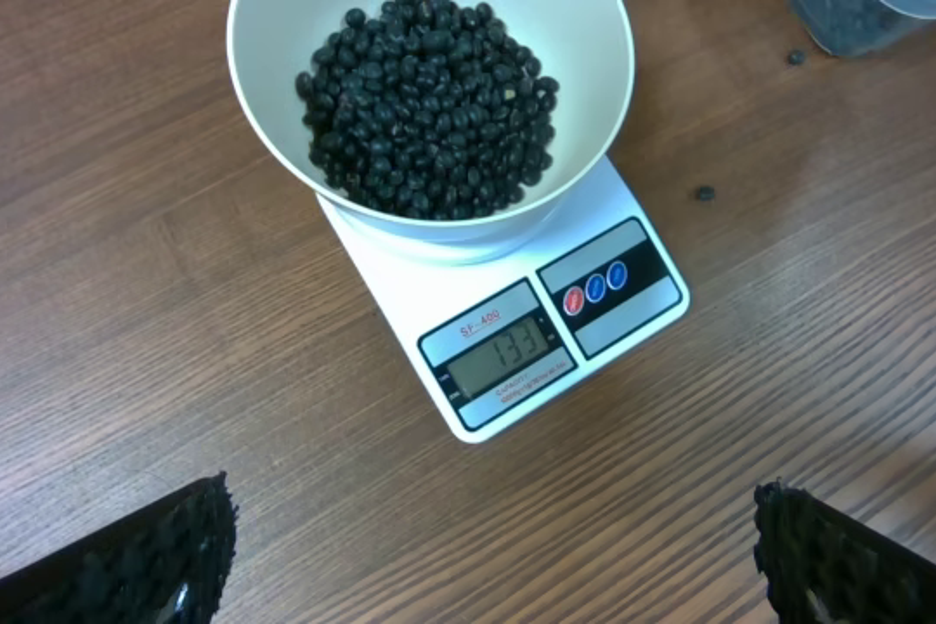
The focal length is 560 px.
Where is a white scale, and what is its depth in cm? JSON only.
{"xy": [515, 321], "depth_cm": 29.5}
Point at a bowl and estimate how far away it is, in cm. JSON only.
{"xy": [578, 33], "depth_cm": 27.4}
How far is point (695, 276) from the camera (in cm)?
33.7
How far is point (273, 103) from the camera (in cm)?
24.2
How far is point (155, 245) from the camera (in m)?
0.300
